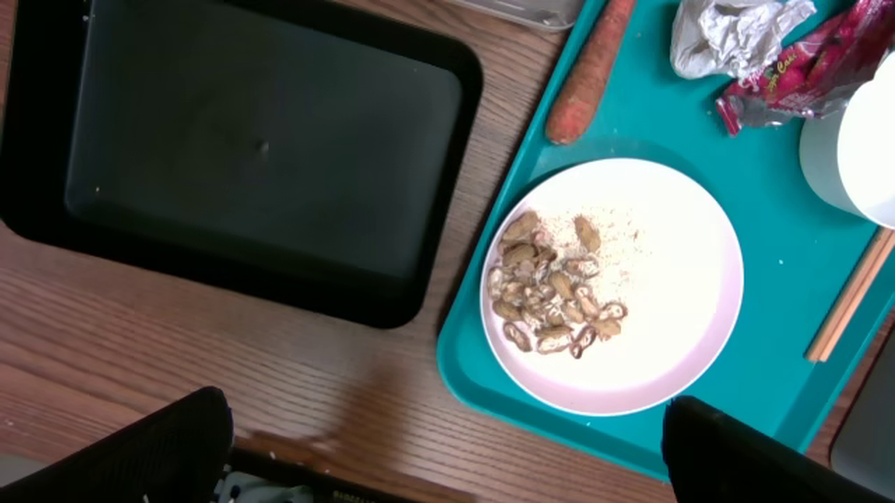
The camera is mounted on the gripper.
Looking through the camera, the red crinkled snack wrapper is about two hundred eighty-nine millimetres away.
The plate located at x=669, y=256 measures one hundred eighty-nine millimetres across.
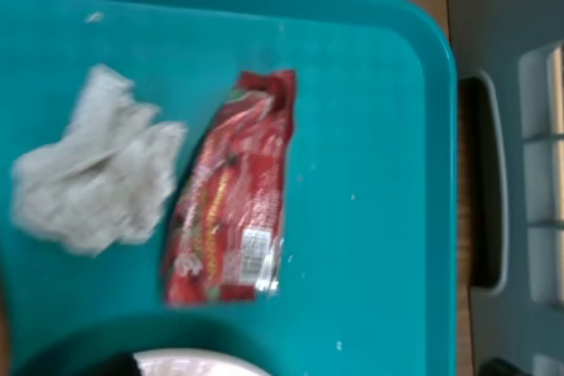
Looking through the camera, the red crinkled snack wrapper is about two hundred eighteen millimetres away.
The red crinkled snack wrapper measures fifty-four millimetres across.
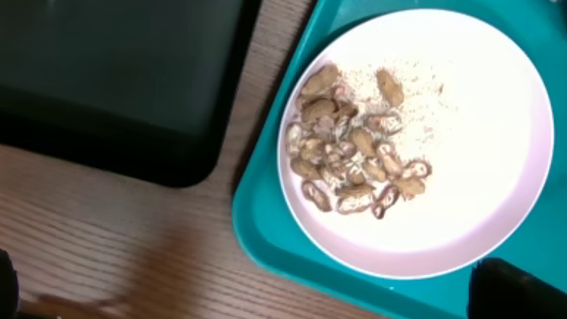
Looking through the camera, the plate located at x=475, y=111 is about three hundred twenty-seven millimetres away.
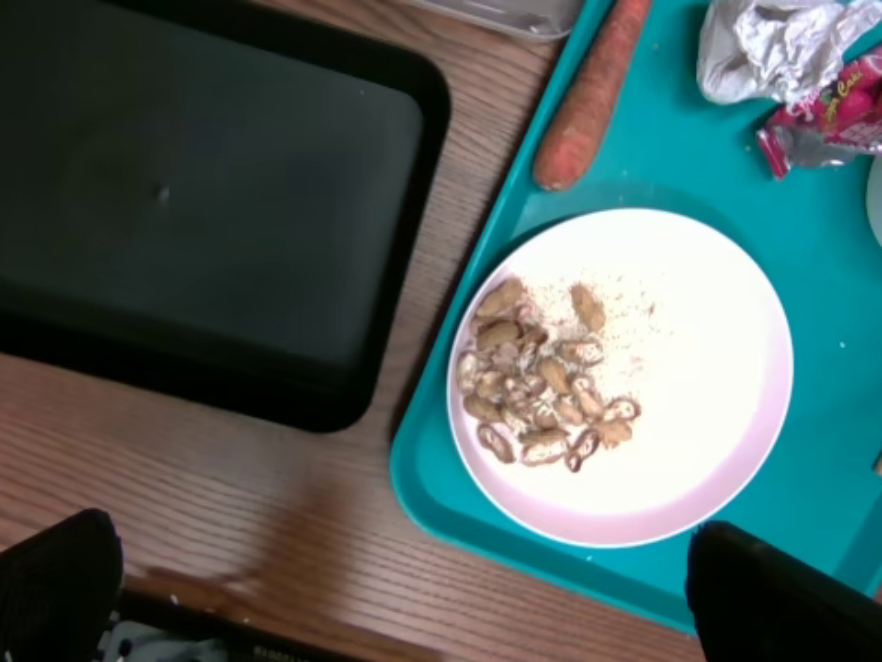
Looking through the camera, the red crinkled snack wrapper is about two hundred ninety-one millimetres away.
